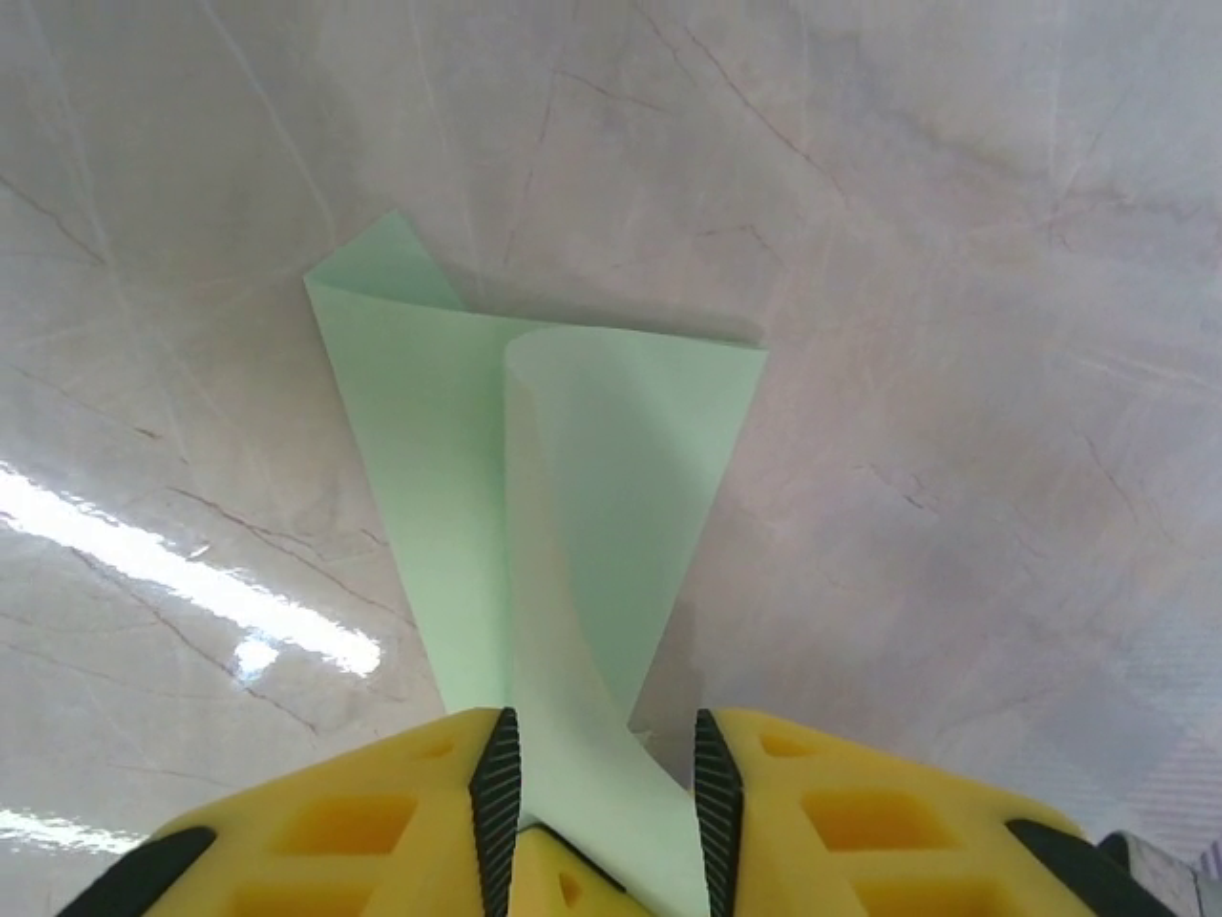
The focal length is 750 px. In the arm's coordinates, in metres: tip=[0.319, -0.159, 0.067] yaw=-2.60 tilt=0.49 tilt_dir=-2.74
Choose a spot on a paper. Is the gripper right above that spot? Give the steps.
Paper: at (545, 459)
Where the gripper would land: (465, 531)
Error right in the image ≈ 0.016 m
Error up in the image ≈ 0.010 m
Image right, in the arm's axes = (cos(yaw), sin(yaw)) = (cos(-2.60), sin(-2.60)) = (-0.857, -0.516)
Image up, in the arm's axes = (-sin(yaw), cos(yaw)) = (0.516, -0.857)
Move = error right · image right + error up · image up = 0.016 · (-0.857, -0.516) + 0.010 · (0.516, -0.857) = (-0.009, -0.017) m
Target = tip + move = (0.319, -0.159) + (-0.009, -0.017) = (0.310, -0.176) m
Distance to move = √((-0.009)² + (-0.017)²) = 0.019 m
Lined up (within 0.02 m)? 0.019 < 0.02, so yes
